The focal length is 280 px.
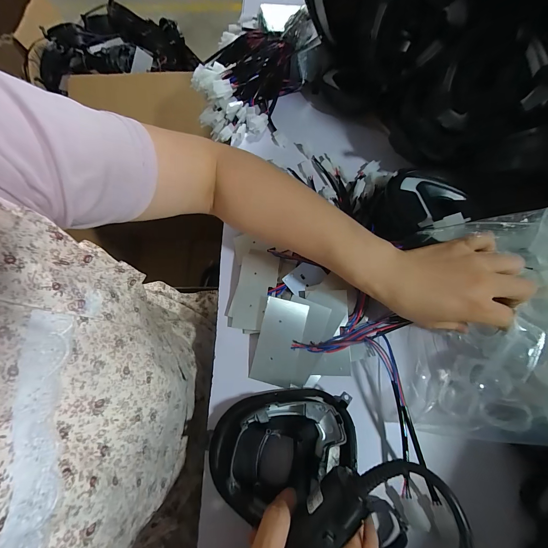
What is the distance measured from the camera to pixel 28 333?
16.8 centimetres

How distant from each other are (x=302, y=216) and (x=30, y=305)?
0.749 feet

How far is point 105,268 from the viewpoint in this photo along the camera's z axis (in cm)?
21.3

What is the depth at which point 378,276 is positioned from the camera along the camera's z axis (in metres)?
0.269

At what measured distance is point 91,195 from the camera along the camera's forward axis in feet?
0.672

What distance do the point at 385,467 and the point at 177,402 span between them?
0.199 metres

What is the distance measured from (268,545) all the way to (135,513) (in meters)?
0.103

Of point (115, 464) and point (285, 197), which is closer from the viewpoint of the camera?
point (115, 464)

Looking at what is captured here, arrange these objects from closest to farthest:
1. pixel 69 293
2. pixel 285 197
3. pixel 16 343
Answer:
pixel 16 343 < pixel 69 293 < pixel 285 197

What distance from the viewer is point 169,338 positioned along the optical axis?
0.349 metres

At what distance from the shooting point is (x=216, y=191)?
0.974ft

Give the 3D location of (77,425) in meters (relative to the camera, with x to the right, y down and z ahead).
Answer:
(-0.131, 0.101, 0.187)

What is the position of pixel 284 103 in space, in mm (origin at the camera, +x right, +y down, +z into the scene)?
(20, -329, 541)

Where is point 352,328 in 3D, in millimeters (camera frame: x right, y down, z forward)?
(92, 64, 325)

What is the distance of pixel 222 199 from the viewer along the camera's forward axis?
0.302 metres

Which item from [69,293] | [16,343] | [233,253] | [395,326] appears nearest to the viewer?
[16,343]

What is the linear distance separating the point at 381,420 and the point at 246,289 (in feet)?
0.718

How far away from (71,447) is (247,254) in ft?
0.873

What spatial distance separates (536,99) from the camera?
1.048 feet

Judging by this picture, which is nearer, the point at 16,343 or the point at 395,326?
the point at 16,343

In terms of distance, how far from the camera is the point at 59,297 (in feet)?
0.599

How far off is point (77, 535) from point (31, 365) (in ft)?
0.345

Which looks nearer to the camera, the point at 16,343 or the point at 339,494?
the point at 16,343
